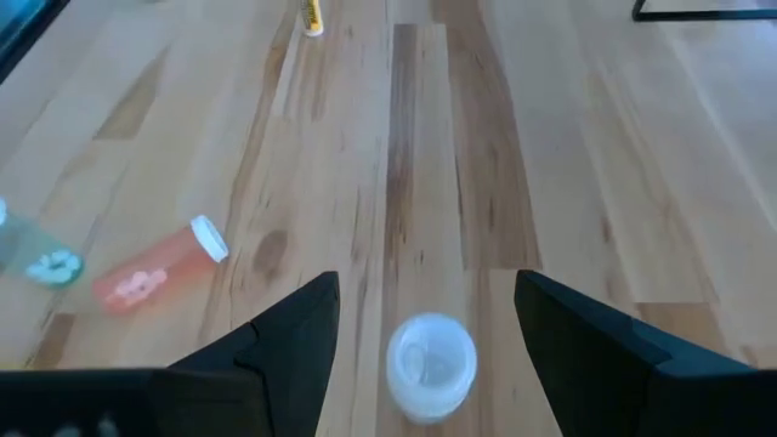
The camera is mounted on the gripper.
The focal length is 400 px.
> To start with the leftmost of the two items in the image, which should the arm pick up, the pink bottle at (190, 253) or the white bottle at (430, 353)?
the pink bottle
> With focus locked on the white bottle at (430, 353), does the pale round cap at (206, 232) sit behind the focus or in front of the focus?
behind the focus
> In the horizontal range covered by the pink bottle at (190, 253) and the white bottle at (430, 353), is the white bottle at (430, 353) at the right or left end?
right
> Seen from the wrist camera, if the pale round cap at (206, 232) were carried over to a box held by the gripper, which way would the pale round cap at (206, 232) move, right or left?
right
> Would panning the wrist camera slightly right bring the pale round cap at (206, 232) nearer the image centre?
no
